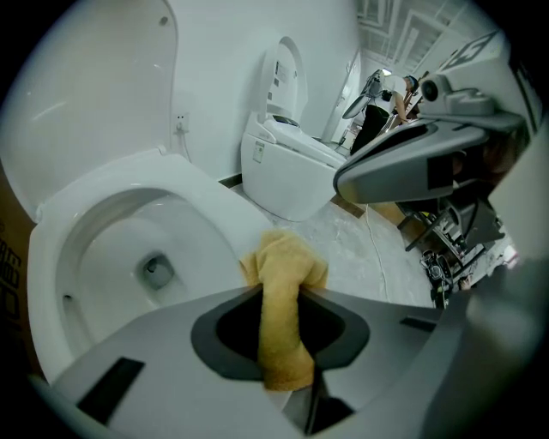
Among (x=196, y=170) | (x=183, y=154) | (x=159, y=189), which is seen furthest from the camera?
(x=183, y=154)

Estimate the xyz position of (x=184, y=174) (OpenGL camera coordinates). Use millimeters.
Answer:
(-166, 84, -200)

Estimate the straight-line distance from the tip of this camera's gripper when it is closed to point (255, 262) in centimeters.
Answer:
3.0

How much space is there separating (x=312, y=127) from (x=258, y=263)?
7.182ft

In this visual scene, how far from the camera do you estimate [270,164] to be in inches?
24.99

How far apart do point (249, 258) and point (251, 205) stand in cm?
9.5

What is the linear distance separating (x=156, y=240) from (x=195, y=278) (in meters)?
0.144

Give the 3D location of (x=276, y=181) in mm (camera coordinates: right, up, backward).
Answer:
(8, 213, -685)

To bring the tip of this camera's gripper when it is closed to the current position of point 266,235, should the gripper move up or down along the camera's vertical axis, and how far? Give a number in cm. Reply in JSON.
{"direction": "up", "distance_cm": 3.9}

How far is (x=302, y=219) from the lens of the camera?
0.856 m

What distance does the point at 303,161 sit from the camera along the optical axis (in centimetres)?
56.2

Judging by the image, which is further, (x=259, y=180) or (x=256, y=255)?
(x=259, y=180)

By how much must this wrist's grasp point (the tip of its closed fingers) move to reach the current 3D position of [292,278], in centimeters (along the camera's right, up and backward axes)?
(0.5, 1.0, 1.9)

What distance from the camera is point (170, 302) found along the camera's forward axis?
223mm

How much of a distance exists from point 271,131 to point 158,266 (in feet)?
2.346

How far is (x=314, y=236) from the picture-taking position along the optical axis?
2.654 ft

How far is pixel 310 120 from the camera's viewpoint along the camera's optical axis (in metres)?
1.473

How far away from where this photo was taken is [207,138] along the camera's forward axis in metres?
0.542

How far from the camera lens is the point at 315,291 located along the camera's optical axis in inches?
3.38

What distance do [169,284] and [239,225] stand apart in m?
0.316

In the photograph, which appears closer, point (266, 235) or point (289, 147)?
point (266, 235)

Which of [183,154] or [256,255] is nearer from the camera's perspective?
[256,255]

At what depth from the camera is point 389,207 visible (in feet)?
4.344

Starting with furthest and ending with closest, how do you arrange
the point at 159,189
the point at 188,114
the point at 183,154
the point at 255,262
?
the point at 183,154 → the point at 188,114 → the point at 159,189 → the point at 255,262

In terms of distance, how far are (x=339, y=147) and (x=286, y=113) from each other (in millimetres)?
4241

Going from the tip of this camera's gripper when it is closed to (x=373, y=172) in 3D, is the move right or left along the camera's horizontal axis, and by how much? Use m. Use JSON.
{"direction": "right", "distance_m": 0.047}

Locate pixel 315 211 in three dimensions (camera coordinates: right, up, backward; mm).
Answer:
(253, 57, -792)
